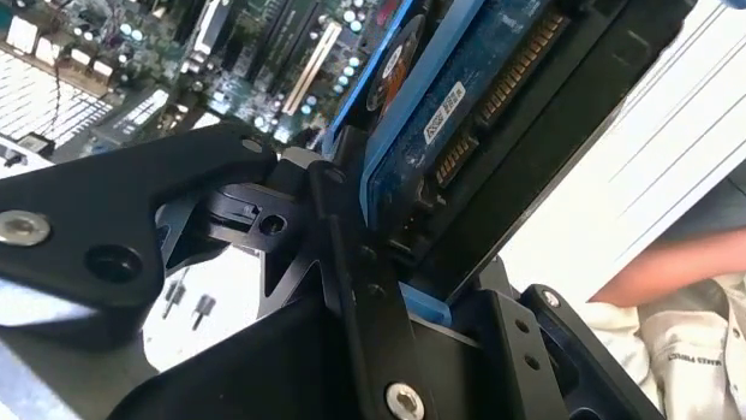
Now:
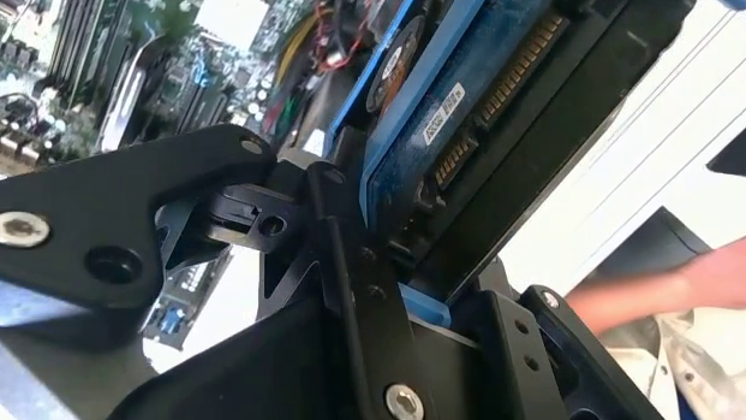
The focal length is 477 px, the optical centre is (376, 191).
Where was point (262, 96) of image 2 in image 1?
[359, 3]
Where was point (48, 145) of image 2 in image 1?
[122, 59]
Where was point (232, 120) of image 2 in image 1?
[325, 31]
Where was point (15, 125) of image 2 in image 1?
[88, 36]
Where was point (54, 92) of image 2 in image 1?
out of view
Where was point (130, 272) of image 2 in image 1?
on the gripper
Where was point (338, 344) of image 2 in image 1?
on the gripper
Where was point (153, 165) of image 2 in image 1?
on the gripper
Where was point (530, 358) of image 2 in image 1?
on the gripper
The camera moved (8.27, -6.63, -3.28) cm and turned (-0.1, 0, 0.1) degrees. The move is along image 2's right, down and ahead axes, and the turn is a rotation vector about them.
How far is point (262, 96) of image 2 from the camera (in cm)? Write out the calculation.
Match in image 1: (359, 3)
Lens distortion: small
With the camera's turn undone = (359, 3) rotated by (0.1, 0, -0.1) degrees = (359, 2)
Shift in x = 359 - 262 = 97 px
Pixels from centre = 359 - 376 = -17 px
Depth = (focal length * move right - pixels from centre * move ahead) / shift = (477 * 8.27 - (-17) * (-3.28)) / 97 = (3944.79 - 55.76) / 97 = 3889.03 / 97 = 40.1 cm
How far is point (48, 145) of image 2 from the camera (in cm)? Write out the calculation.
Match in image 1: (122, 59)
Lens distortion: small
With the camera's turn undone = (122, 59) rotated by (0.1, 0, -0.1) degrees = (122, 59)
Shift in y = 59 - 145 = -86 px
Pixels from centre = 59 - 191 = -132 px
Depth = (focal length * move down - pixels from centre * move ahead) / shift = (477 * (-6.63) - (-132) * (-3.28)) / (-86) = (-3162.51 - 432.96) / (-86) = -3595.47 / (-86) = 41.8 cm
